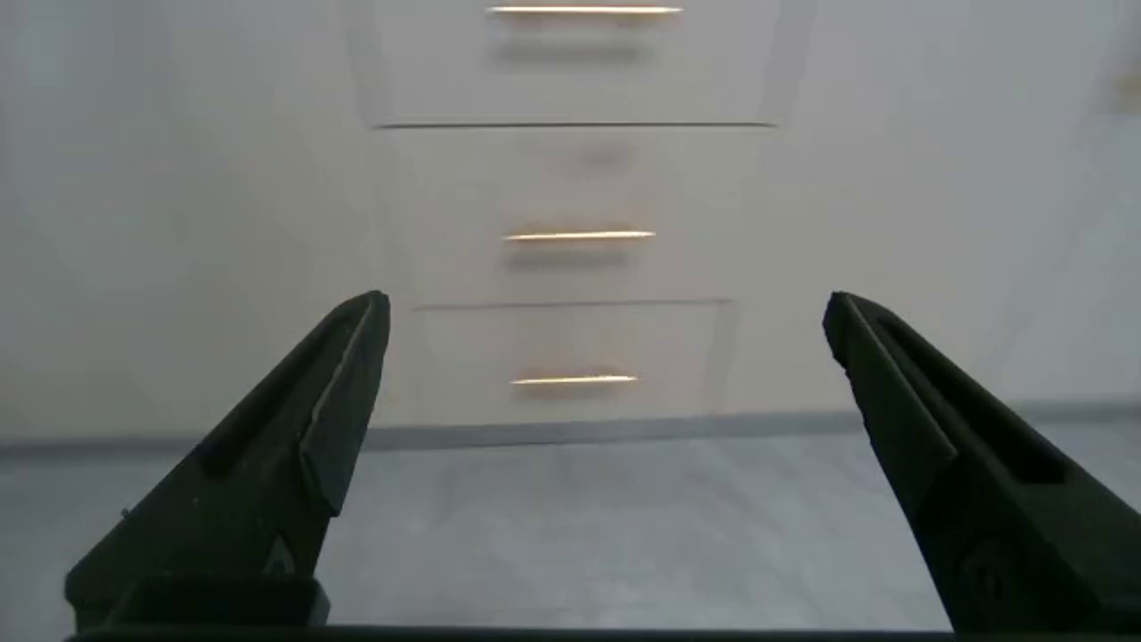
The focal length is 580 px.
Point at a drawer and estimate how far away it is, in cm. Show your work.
Pixel: (492, 346)
Endpoints: (417, 367), (709, 359)
Size in the image = √((709 − 417)² + (367 − 359)²) = 292 px
Actual size ≈ 42.7 cm
Depth = focal length × actual size ÷ size in the image = 580 × 42.7 ÷ 292 = 84.8 cm
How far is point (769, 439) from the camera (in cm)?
94.7
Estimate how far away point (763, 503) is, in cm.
84.8
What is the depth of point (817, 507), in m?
0.847
